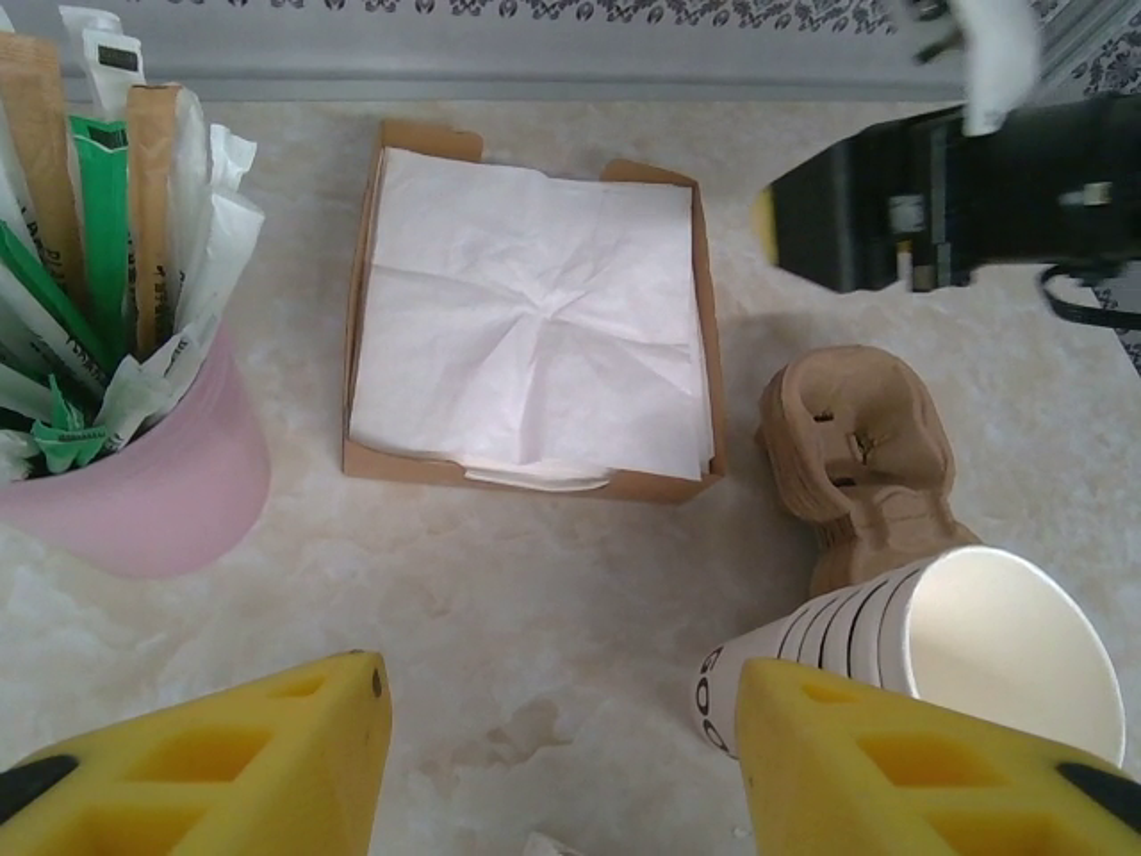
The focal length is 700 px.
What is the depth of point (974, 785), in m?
0.066
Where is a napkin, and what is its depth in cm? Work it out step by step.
Position in the image: (532, 330)
Opposite edges: (366, 304), (700, 348)
Size in the image = √((700 − 366)² + (348 − 304)²) = 337 px
Real size ≈ 19.8 cm
Distance = focal length × real size ÷ size in the image = 700 × 19.8 ÷ 337 = 41.1 cm
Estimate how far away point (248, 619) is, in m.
0.352
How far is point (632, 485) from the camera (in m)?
0.398
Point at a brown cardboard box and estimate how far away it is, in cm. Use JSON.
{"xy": [437, 141], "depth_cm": 43.2}
